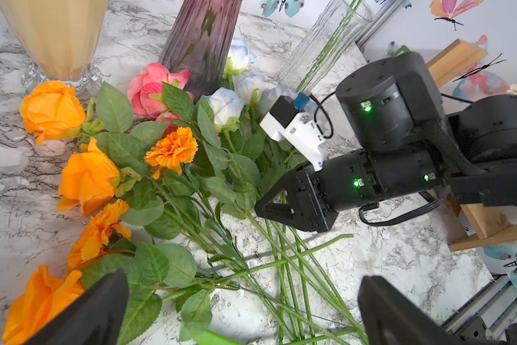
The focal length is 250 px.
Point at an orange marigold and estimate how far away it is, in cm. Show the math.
Pixel: (173, 151)
Opposite edges: (153, 167), (195, 140)
Size in the image = sqrt((195 - 153)**2 + (167 - 140)**2) = 50 px
Physical size ~ 5.7 cm
Distance = focal length * physical size / size in the image = 250 * 5.7 / 50 = 28.5 cm
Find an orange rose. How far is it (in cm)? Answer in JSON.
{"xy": [51, 109], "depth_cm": 26.2}
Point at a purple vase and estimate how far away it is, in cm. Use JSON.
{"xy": [198, 43], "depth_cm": 33.3}
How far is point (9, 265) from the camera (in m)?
0.239
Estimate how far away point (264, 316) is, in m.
0.315
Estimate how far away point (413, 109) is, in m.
0.192
